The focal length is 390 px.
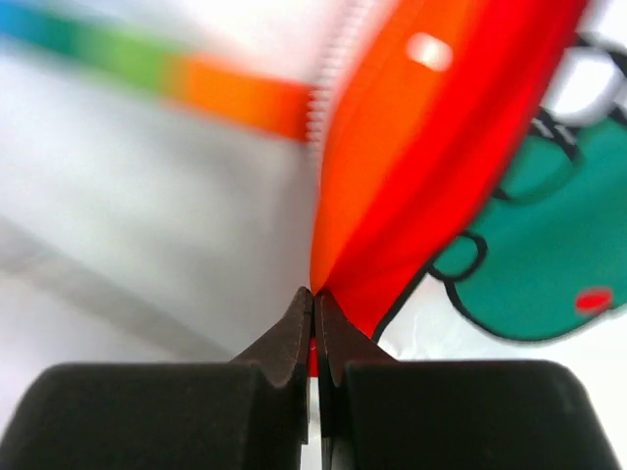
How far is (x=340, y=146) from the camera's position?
146 millimetres

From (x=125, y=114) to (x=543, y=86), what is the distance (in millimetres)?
166

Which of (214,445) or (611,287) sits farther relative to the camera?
(611,287)

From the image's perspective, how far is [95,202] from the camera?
0.167 m

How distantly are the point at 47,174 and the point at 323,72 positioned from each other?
126mm

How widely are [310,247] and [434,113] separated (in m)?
0.073

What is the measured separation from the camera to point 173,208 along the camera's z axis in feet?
0.543

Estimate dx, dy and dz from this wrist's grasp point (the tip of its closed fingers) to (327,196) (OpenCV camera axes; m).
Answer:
(0.006, -0.039, 0.000)

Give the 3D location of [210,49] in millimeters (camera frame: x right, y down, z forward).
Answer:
(-42, -73, 149)

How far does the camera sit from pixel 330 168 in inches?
5.85

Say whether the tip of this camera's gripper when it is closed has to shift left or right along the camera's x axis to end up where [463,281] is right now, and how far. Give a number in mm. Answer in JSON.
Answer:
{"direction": "right", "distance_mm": 65}

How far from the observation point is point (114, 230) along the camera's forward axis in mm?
169

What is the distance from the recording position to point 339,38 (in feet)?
0.473

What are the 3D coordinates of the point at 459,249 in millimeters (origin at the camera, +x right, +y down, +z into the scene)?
(61, 5, 165)

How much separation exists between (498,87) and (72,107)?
170 millimetres

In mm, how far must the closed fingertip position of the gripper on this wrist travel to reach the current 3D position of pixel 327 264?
14

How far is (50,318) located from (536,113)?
0.229 metres

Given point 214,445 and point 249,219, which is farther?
point 249,219

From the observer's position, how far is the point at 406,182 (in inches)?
5.78

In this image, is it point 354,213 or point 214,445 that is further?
point 354,213

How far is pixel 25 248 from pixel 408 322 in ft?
0.579

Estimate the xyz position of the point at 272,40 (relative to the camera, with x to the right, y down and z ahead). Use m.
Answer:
(-0.017, -0.075, 0.146)

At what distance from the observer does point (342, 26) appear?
0.144 m

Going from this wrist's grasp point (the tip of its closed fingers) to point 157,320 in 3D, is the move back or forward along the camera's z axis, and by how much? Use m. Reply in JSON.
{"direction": "forward", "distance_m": 0.029}

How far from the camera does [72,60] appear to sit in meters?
0.153
